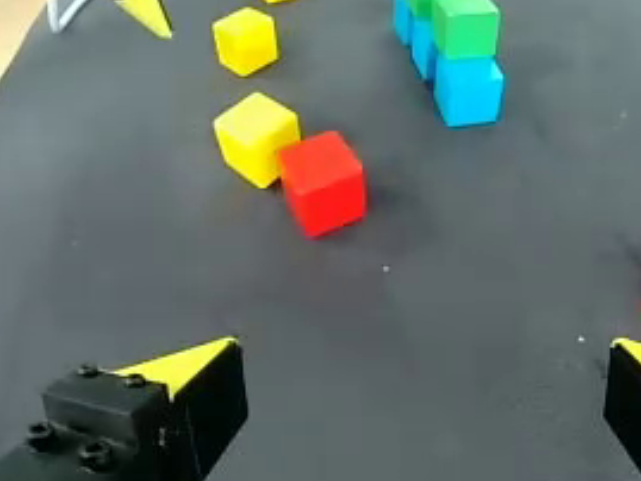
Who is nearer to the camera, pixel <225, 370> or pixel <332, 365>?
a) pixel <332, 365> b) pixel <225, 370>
b
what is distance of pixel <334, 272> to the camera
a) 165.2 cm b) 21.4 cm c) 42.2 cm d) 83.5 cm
b
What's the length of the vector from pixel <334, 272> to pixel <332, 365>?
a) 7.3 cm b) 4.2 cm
b
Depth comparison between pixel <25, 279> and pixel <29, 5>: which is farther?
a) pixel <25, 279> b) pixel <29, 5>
b
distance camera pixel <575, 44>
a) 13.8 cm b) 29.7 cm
b
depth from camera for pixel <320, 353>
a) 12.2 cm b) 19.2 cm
b
